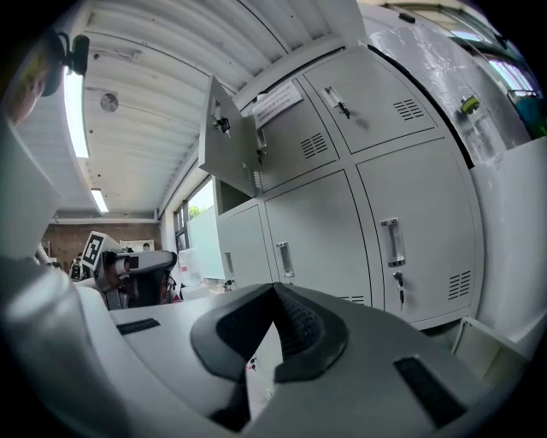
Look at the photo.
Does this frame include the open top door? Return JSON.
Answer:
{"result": true}
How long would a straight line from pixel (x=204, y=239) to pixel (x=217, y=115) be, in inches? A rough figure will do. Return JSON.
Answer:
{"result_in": 93}
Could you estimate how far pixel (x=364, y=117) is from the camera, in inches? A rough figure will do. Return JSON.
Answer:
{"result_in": 10}
